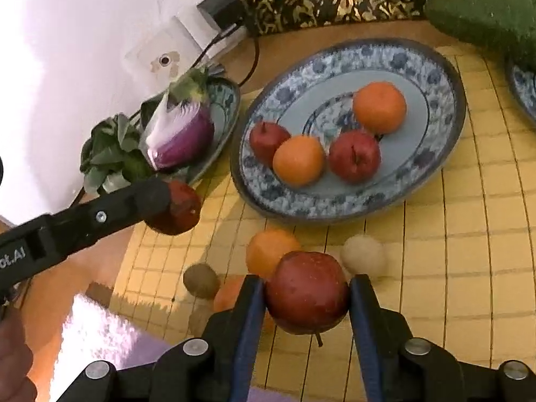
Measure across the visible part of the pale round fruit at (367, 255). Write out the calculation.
Physical size ≈ 2.6 cm
Edges: (340, 250), (388, 260)
Size in pixels = √((388 − 340)² + (260 − 250)²) = 49 px
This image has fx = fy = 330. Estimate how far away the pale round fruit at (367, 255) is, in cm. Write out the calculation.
Depth = focal length × physical size / size in pixels = 330 × 2.6 / 49 = 17.5 cm
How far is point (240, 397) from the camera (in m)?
0.07
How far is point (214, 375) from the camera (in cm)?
7.1
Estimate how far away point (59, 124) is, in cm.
36.3
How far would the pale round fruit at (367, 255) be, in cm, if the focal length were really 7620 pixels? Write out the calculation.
Depth = focal length × physical size / size in pixels = 7620 × 2.6 / 49 = 404.3 cm
